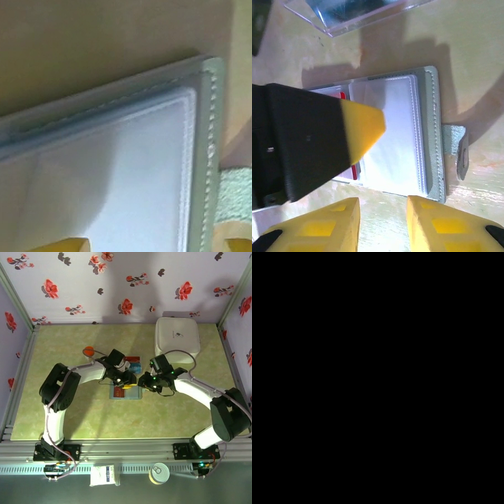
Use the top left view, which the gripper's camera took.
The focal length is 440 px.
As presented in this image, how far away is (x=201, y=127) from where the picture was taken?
0.115 metres

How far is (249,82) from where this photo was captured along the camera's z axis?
133mm

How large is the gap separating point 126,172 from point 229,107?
0.152 ft

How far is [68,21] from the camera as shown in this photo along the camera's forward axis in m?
0.086

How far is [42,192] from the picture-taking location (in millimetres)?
88

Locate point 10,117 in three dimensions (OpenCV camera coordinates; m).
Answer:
(-0.022, -0.002, 0.084)

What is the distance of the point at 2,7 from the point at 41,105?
0.021 meters

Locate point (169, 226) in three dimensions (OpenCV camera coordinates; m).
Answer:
(0.012, 0.027, 0.120)

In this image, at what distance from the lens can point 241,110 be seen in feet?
0.446

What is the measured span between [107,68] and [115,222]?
36 mm

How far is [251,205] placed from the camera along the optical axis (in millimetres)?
144

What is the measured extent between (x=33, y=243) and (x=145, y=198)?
0.098ft

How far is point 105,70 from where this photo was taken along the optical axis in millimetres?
96

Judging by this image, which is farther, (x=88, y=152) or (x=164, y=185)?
(x=164, y=185)

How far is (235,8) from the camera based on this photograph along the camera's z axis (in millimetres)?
115

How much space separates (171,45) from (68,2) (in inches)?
1.22

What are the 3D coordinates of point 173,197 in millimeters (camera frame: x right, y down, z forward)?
(13, 19, 116)

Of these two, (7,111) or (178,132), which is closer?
(7,111)

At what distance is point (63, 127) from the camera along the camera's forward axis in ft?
0.284

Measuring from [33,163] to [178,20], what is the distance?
48mm
